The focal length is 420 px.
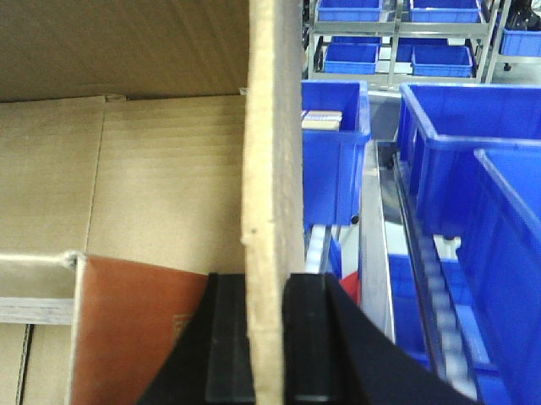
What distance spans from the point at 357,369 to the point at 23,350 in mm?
277

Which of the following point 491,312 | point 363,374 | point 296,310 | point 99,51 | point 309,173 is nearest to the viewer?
point 363,374

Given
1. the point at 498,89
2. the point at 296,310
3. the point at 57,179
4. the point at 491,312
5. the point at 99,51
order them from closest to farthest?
the point at 296,310
the point at 99,51
the point at 57,179
the point at 491,312
the point at 498,89

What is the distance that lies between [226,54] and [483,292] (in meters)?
0.462

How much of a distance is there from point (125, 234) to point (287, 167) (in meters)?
0.217

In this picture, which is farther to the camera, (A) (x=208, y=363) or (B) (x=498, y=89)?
(B) (x=498, y=89)

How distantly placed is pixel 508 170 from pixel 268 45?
23.16 inches

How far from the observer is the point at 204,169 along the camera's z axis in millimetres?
300

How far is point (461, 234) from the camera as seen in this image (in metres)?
0.665

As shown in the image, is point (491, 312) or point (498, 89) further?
point (498, 89)

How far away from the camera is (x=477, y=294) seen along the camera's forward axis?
554 millimetres

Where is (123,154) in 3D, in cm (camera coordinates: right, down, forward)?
(-11.2, -2.7, 31.7)

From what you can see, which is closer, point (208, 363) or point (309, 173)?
point (208, 363)

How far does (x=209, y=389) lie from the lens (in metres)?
0.073

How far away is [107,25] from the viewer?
22.7 cm

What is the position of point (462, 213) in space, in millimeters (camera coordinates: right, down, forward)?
(299, 37, 655)

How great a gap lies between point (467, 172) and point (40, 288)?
60.5cm

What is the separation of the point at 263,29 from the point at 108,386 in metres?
0.106

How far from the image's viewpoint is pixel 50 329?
272mm

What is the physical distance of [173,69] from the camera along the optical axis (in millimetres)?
276

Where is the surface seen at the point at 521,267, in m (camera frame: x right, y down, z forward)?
(0.255, 0.079, 0.429)

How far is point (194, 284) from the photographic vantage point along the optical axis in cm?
16.9

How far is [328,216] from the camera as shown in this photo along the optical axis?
773mm
